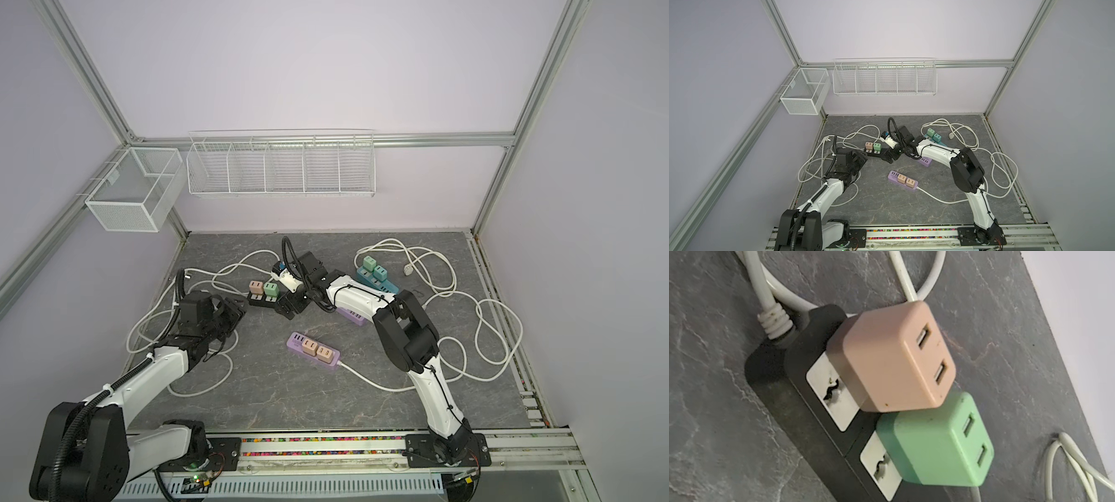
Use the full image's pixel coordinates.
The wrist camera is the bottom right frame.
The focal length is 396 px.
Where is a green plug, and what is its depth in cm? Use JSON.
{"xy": [939, 445], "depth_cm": 18.6}
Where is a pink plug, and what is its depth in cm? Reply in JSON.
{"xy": [894, 360], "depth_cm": 16.3}
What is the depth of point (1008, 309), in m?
0.41
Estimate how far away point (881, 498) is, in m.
0.21
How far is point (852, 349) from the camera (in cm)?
17.3
